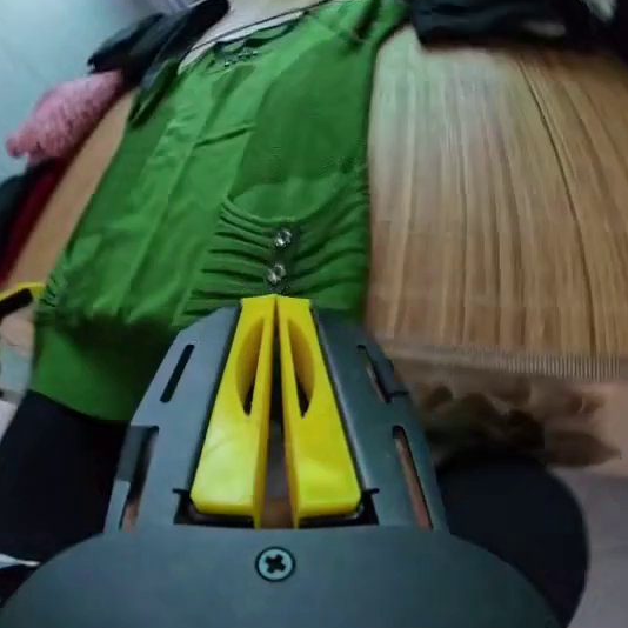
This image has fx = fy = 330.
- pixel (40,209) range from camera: 727 mm
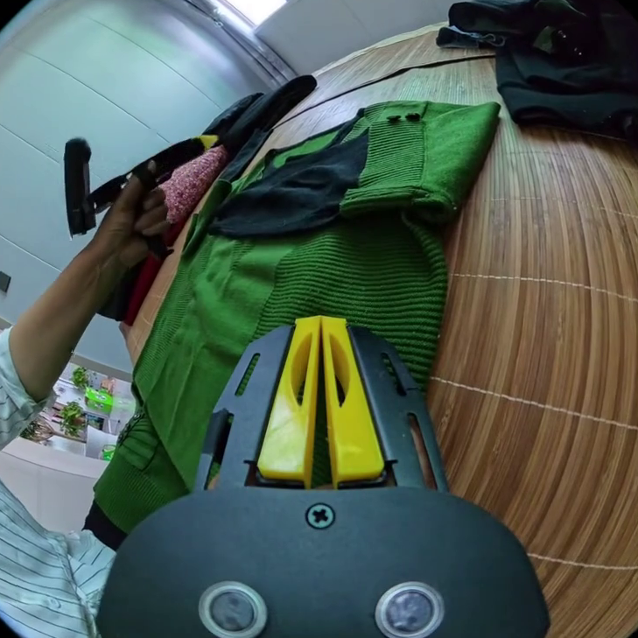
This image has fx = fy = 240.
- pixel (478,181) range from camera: 166 mm
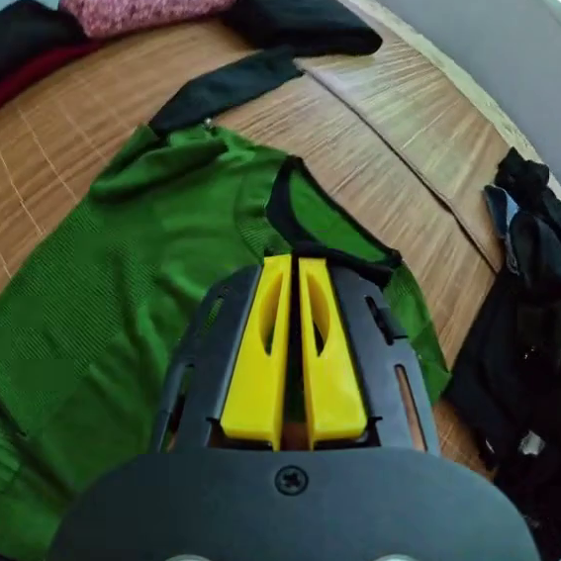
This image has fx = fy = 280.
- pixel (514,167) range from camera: 622 mm
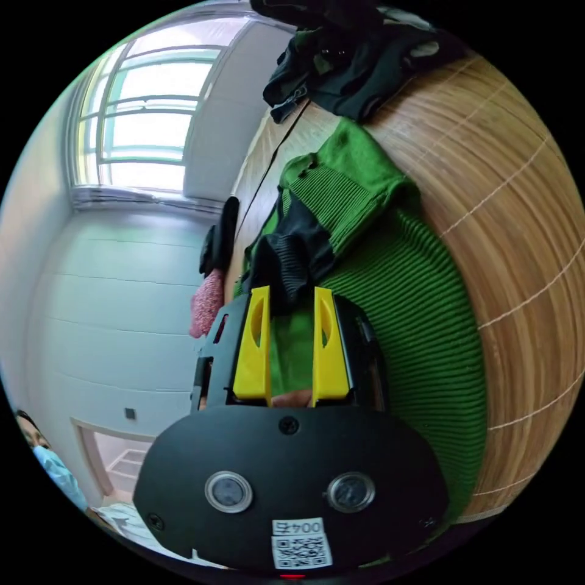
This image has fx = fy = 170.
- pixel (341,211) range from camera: 178 mm
